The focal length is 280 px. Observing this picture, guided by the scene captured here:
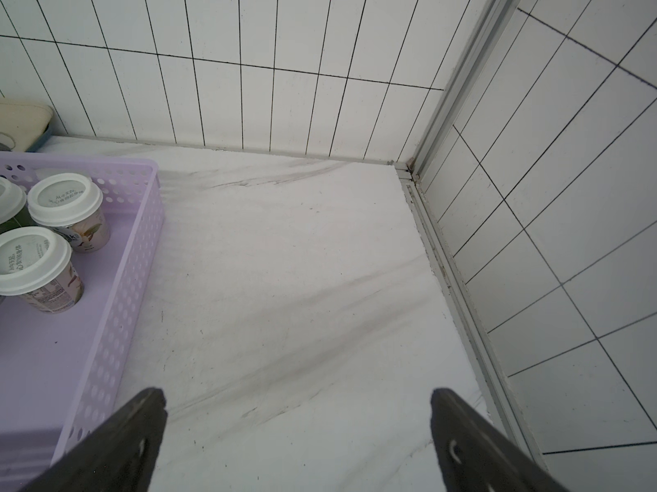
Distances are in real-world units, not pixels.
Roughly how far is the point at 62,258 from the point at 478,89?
24.65 inches

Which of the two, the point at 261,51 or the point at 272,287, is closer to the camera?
the point at 272,287

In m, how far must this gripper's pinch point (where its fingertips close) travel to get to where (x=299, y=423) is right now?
0.224

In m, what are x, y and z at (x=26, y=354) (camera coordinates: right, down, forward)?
(-0.317, 0.106, 0.253)

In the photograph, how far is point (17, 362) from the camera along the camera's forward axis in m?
0.247

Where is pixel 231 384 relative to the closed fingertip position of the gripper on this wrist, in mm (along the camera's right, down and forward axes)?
(-95, 89, 192)

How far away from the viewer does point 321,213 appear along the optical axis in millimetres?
472

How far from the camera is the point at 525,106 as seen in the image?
0.409 metres

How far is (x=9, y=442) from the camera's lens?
0.214 meters

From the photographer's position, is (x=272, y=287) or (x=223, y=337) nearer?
(x=223, y=337)

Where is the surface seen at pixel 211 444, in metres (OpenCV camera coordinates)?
(-0.113, 0.178, 0.253)

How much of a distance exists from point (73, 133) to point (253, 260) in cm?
47.1

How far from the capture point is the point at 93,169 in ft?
1.089

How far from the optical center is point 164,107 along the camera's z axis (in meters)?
0.489

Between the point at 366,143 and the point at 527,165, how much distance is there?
283 millimetres

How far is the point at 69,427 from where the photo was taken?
0.174m

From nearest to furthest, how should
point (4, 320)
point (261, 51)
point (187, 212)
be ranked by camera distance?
point (4, 320) → point (187, 212) → point (261, 51)

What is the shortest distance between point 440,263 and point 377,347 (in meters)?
0.216

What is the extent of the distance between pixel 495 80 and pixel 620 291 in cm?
32.2

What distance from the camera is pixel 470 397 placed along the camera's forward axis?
344 mm

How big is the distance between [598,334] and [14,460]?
565mm

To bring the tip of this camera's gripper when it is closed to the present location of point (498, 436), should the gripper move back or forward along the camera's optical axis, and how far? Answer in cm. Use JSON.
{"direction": "back", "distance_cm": 1.7}

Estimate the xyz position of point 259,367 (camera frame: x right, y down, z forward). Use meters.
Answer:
(-0.080, 0.128, 0.305)

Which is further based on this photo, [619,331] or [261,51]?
[261,51]

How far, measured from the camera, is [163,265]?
0.349 metres

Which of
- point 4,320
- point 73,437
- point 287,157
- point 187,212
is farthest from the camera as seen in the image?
point 287,157

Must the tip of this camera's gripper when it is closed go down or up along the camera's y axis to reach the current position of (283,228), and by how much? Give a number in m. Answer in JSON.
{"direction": "up", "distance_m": 0.076}
